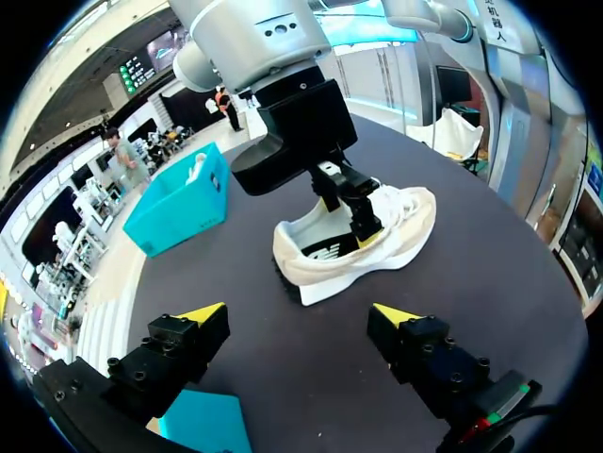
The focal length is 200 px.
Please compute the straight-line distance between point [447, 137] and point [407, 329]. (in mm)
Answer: 1710mm
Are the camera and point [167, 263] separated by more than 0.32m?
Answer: yes
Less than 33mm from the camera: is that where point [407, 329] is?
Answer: no
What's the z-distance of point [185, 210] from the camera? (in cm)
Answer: 44.0cm
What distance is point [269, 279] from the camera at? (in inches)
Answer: 13.2in
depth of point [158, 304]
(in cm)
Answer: 36.1cm
